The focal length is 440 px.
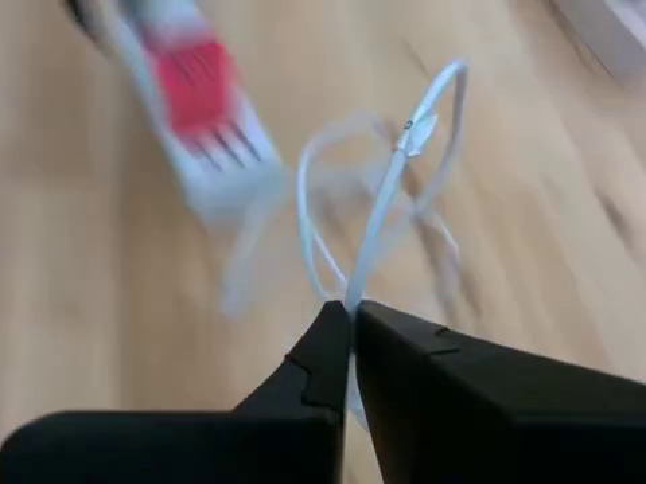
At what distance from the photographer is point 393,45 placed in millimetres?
341

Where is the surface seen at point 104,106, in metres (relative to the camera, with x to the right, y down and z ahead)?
(-0.143, -0.088, 0.277)

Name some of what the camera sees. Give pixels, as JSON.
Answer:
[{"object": "white cable", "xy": [389, 202]}]

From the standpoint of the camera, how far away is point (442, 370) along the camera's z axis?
6.4 cm

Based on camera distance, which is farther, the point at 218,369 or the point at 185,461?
the point at 218,369

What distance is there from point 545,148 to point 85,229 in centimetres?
30.7

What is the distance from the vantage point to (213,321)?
8.94 inches

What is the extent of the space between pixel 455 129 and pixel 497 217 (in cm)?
6.9

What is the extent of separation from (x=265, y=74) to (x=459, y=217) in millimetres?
167

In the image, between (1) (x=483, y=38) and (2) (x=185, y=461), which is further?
(1) (x=483, y=38)

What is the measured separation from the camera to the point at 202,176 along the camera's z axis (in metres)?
0.22

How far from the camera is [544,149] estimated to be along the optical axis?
0.31 metres

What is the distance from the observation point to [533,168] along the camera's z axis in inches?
12.01

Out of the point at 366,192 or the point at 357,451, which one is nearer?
the point at 357,451

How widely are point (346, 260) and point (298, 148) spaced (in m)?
0.08

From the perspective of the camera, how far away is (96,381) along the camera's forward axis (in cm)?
20.5

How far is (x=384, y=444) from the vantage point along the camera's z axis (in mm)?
80

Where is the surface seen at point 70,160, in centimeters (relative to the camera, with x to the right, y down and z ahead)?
(-15.4, -5.0, 25.8)
